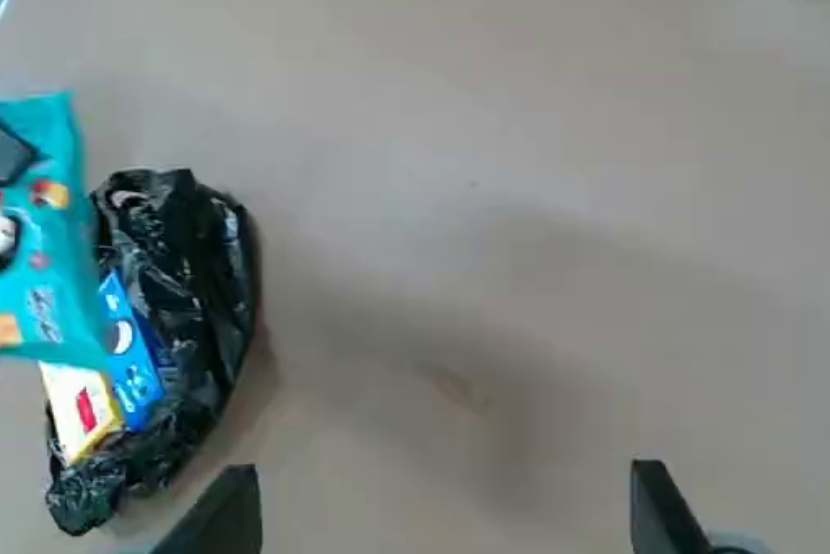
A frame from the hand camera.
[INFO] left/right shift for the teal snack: 24.6 cm left.
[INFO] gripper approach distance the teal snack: 19.5 cm.
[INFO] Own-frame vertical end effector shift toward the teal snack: Up.
